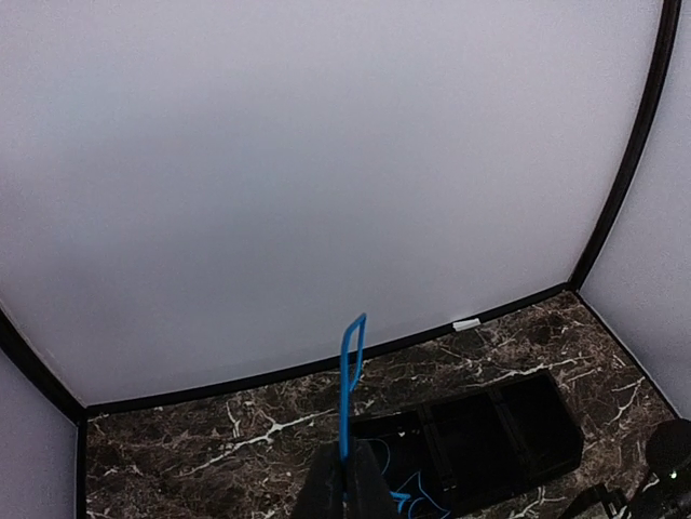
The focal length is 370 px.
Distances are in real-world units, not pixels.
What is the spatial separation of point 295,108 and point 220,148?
9.4 cm

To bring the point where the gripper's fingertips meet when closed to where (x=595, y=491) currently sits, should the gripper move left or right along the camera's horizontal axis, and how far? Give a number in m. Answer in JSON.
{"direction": "right", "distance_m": 0.291}

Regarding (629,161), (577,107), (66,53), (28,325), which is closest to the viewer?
(66,53)

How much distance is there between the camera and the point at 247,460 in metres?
0.52

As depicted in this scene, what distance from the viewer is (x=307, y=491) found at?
0.07m

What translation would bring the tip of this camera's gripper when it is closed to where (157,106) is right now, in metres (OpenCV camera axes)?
(-0.188, -0.214, 0.239)

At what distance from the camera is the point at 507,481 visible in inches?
17.77

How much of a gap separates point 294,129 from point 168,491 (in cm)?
55.5

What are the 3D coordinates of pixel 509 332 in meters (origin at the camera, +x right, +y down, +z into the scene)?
(0.362, 0.149, 0.711)

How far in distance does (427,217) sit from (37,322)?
0.63m

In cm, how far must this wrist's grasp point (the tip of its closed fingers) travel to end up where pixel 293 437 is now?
51.7

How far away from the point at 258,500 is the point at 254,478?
0.121ft

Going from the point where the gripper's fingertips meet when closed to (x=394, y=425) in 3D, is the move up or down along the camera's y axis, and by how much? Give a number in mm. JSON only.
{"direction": "down", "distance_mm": 198}

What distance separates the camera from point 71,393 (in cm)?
54.7

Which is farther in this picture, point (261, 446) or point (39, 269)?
point (261, 446)

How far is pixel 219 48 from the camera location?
1.037ft

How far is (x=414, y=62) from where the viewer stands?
387 millimetres

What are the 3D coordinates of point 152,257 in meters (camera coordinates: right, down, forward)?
(-0.238, -0.004, 0.441)

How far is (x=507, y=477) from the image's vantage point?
1.487 ft

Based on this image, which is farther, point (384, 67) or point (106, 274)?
point (106, 274)

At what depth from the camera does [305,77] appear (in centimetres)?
36.5

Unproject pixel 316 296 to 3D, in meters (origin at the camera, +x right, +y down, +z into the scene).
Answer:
(-0.030, 0.056, 0.579)

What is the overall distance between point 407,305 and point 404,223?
0.19m

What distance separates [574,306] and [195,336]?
2.702 ft

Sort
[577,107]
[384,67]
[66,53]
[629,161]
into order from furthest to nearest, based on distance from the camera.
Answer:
[629,161]
[577,107]
[384,67]
[66,53]

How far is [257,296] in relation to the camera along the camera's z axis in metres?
0.54

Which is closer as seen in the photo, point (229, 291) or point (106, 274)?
point (106, 274)
